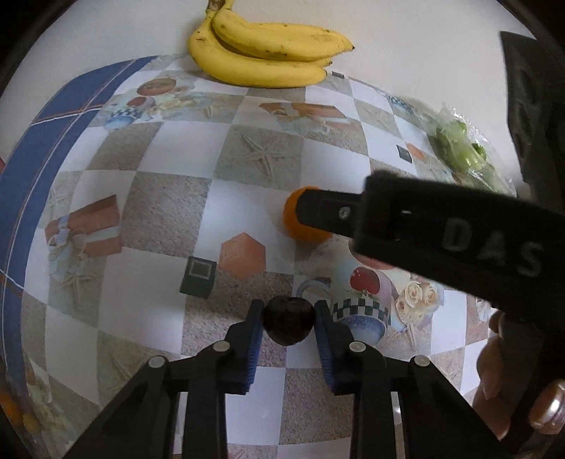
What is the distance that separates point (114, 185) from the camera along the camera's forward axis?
12.9 centimetres

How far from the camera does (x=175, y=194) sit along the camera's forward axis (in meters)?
0.139

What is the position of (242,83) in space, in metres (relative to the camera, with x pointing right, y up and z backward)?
(-0.049, 0.184, -0.187)

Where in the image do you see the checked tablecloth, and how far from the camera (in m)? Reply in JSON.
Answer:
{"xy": [170, 154], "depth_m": 0.147}

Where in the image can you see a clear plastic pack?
[466, 154]

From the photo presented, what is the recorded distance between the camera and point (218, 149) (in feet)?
0.516

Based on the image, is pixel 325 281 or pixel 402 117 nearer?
pixel 325 281

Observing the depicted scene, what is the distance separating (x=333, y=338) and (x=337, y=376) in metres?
0.021

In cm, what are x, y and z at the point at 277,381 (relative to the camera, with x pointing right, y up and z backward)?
(-0.6, -8.4, -11.9)

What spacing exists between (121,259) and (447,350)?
288mm

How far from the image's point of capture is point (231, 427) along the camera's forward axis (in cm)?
10.2

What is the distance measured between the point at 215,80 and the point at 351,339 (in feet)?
0.926

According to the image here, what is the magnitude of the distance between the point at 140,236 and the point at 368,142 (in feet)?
0.748

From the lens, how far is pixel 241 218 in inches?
5.73

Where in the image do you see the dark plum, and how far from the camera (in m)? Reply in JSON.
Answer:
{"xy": [288, 320], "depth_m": 0.110}

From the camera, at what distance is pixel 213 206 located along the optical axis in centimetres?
14.3

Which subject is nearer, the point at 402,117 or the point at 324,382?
the point at 324,382

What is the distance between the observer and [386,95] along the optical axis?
0.865ft

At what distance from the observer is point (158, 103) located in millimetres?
162

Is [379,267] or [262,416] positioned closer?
[262,416]
